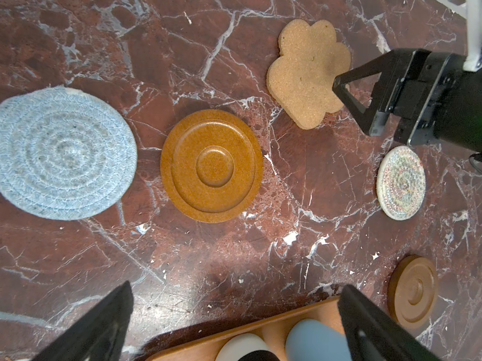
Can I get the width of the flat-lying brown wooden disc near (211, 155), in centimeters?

around 10.7 cm

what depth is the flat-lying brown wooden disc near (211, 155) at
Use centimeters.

around 22.8 cm

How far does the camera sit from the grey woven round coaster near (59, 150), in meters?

around 0.182 m

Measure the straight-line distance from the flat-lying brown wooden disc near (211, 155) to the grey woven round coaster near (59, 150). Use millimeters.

around 131 mm

